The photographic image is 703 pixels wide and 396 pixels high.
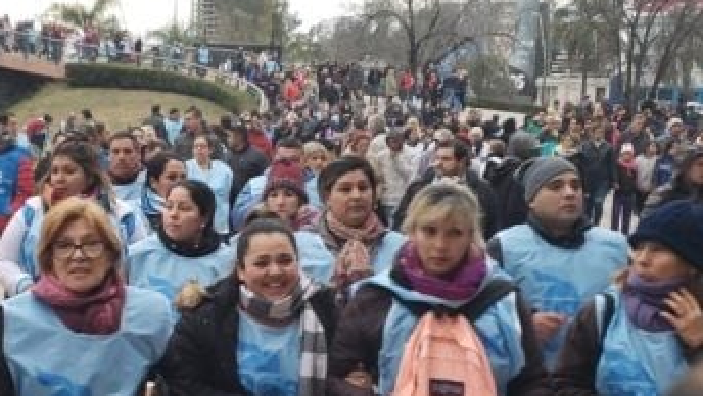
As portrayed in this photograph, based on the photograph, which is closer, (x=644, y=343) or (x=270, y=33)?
(x=644, y=343)

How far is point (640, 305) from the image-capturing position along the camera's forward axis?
3523 millimetres

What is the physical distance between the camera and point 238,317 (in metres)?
3.50

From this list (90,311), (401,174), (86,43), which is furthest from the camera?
(86,43)

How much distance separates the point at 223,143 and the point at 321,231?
29.3 feet

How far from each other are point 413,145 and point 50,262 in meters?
10.6

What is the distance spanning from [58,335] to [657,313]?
6.18 feet

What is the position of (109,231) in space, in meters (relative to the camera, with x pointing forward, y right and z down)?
(3.26, -0.76, 0.10)

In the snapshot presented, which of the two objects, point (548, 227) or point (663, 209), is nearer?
point (663, 209)

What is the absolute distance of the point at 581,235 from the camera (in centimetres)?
472

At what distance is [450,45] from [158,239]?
4919 centimetres

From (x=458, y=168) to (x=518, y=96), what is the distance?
2323 inches

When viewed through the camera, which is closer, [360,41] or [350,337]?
[350,337]

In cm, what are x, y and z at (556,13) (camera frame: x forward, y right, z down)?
(5007, 920, -837)

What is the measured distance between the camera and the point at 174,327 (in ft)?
11.0

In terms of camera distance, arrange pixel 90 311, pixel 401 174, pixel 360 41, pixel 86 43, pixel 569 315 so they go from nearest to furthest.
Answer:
pixel 90 311, pixel 569 315, pixel 401 174, pixel 86 43, pixel 360 41

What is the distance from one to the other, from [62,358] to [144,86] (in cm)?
3709

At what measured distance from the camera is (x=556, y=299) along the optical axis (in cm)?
456

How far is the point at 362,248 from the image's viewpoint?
4752 mm

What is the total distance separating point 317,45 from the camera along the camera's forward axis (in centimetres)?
6681

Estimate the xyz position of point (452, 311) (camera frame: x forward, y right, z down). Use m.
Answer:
(3.35, 0.31, 0.36)

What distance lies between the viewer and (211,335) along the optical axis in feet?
11.2

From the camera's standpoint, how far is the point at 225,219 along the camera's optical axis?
8573 mm
